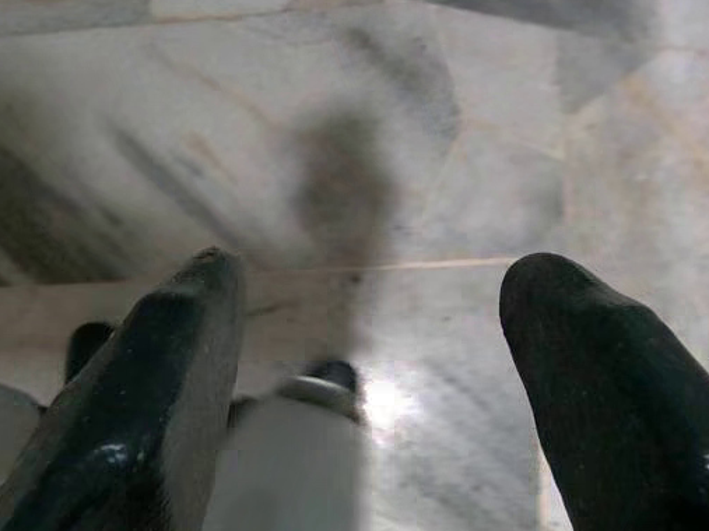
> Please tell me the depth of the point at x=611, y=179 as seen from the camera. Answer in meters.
0.653 m
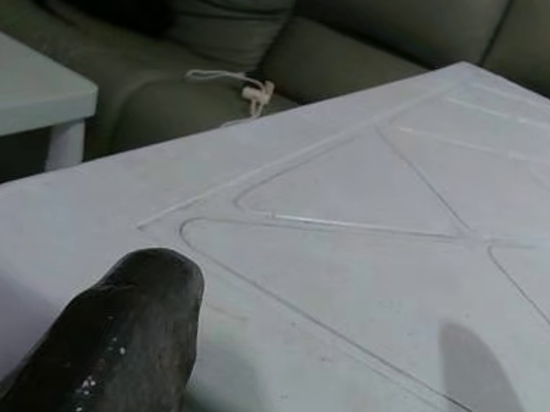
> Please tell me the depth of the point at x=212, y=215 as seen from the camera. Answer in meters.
0.175 m
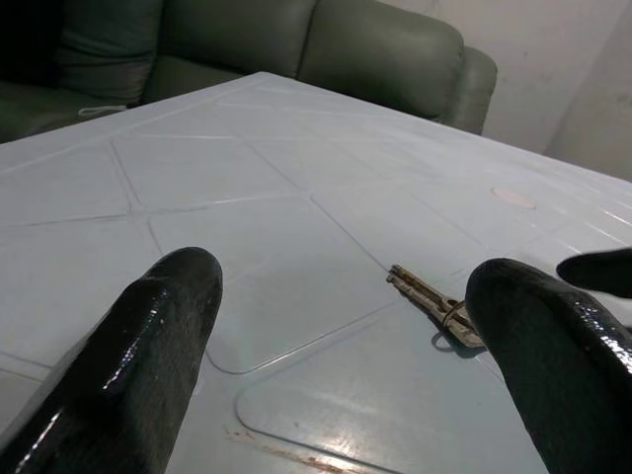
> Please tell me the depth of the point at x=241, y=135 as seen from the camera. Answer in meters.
0.382 m
